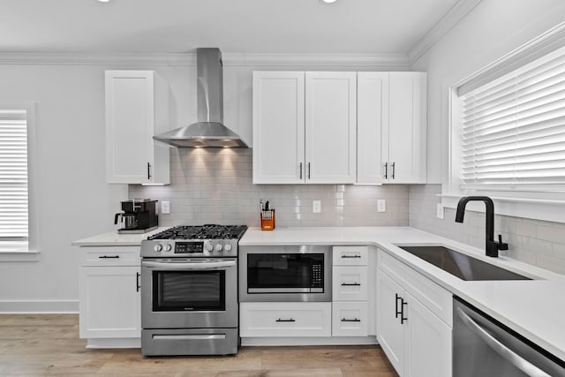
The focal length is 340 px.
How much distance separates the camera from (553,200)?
1696mm

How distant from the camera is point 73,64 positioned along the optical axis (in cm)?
352

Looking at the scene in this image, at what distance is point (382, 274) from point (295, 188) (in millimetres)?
1294

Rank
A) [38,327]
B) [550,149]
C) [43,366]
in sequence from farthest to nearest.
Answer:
[38,327]
[43,366]
[550,149]

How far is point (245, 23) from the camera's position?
9.35 ft

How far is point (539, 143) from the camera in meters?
1.85

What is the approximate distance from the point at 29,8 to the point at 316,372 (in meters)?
3.49

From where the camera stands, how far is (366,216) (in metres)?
3.58

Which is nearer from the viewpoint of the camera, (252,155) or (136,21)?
(136,21)

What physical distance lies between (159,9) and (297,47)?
1.30 meters

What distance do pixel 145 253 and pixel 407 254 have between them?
78.0 inches

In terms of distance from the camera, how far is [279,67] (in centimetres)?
352

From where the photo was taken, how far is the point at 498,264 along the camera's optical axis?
1958 millimetres

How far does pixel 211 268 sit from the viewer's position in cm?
274

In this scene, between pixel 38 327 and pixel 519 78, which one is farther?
pixel 38 327

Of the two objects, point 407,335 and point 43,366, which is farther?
point 43,366

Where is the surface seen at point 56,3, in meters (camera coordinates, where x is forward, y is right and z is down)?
(2.53, -1.67, -1.37)

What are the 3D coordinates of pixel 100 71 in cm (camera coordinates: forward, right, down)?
(354, -188, -120)

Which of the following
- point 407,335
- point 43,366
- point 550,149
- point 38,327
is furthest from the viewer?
point 38,327

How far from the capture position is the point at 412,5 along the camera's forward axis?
2559 millimetres

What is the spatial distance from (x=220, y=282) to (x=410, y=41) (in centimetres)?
277

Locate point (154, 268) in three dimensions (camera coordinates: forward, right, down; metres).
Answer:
(2.74, -1.03, 0.64)

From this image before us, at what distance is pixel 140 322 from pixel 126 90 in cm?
204
